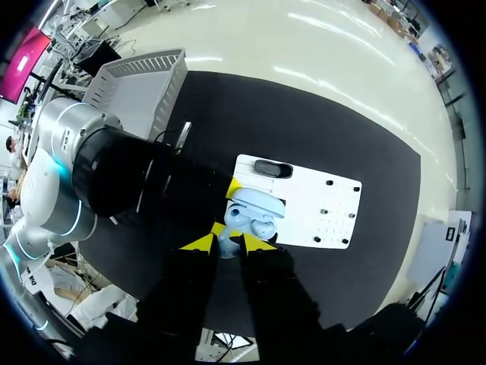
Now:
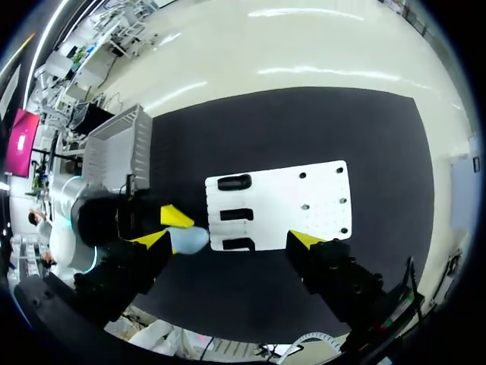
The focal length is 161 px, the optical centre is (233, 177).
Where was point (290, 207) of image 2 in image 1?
[311, 208]
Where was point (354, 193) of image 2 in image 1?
[360, 213]
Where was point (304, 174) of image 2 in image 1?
[331, 182]
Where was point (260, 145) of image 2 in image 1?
[300, 141]
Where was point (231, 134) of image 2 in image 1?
[276, 120]
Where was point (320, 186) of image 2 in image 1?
[339, 197]
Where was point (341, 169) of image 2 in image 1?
[358, 188]
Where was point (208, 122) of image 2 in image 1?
[254, 98]
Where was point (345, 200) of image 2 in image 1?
[353, 215]
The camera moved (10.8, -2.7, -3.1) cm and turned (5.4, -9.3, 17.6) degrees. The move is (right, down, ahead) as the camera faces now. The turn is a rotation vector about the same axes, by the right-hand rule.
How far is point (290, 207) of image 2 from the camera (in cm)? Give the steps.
Same point in image 1: (311, 208)
Lens distortion: too large to triangulate
Depth: about 28.9 cm
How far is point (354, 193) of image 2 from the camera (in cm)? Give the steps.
Same point in image 1: (360, 213)
Lens distortion: too large to triangulate
Depth: about 26.1 cm
